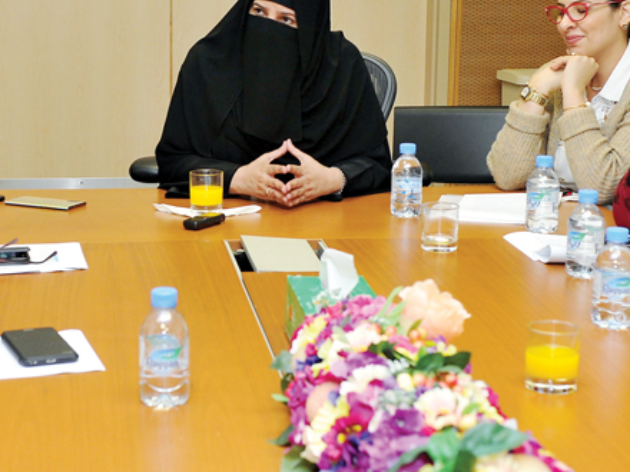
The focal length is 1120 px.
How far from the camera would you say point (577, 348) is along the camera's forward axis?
5.55 feet

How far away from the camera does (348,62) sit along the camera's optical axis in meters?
3.49

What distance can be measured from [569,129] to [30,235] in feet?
4.91

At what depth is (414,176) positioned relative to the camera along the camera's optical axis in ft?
9.43

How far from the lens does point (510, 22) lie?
5.17 metres

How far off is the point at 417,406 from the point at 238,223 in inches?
64.6

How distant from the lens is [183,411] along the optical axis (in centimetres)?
157

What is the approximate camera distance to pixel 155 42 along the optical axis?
17.2 feet

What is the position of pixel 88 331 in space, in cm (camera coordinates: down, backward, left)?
(16, -189, 38)

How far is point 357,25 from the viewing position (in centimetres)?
542

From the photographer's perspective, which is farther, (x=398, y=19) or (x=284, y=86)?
(x=398, y=19)

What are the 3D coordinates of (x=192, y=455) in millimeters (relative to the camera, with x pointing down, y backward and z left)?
(277, -1435, 156)

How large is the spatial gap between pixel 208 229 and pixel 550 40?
2.97 metres

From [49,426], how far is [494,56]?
4.03 m

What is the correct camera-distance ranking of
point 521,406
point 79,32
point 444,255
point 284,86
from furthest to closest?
point 79,32 > point 284,86 > point 444,255 > point 521,406

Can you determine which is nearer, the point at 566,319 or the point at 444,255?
the point at 566,319

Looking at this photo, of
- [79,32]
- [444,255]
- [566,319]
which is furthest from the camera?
[79,32]

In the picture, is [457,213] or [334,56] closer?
[457,213]

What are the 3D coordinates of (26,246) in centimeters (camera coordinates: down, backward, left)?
(2, -236, 61)

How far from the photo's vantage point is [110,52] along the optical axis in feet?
17.1

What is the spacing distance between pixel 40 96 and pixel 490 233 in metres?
3.14

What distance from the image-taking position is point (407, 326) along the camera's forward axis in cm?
138

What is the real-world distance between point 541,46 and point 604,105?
1948mm
